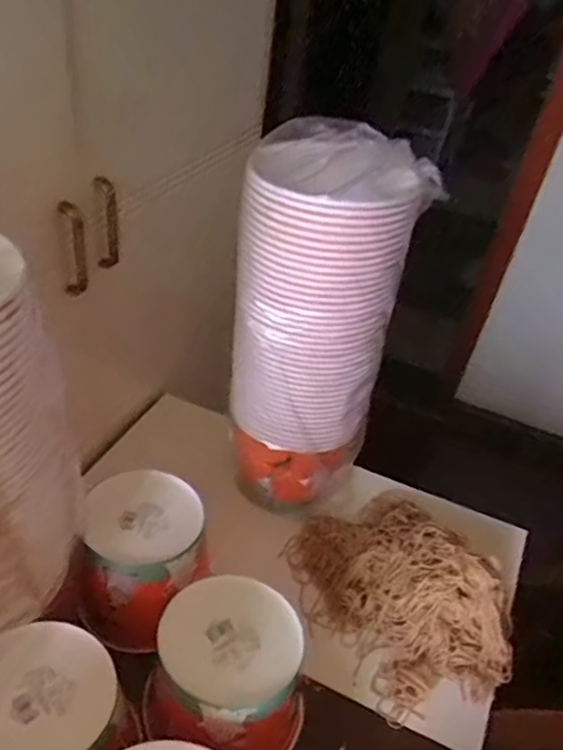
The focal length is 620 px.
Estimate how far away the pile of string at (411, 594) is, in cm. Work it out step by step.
Edge pixels: (328, 515), (480, 701)
True span: about 28.0 cm
Span in the image = sqrt((480 - 328)^2 + (701 - 515)^2) = 240 px
Distance from the camera = focal length * true span / span in the image = 620 * 28.0 / 240 = 72.3 cm
